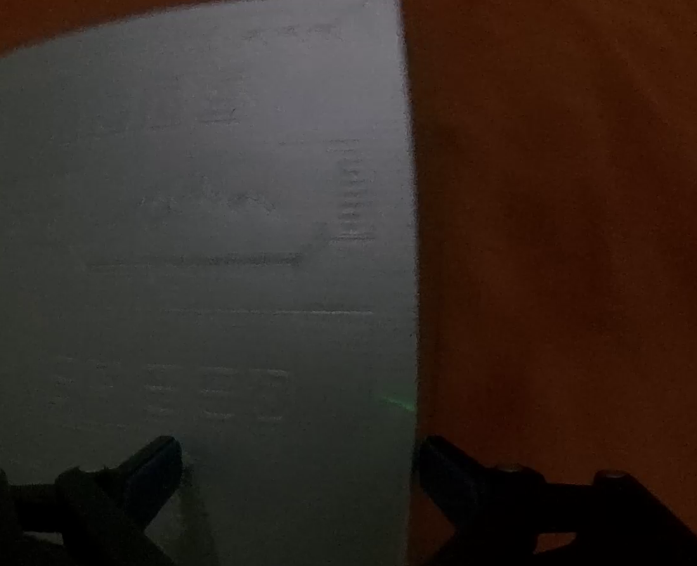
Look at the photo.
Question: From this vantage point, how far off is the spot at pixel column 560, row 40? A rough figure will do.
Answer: Approximately 34 cm

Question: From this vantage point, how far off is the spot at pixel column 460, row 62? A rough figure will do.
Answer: Approximately 33 cm

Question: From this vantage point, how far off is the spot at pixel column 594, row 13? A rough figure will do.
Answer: Approximately 34 cm

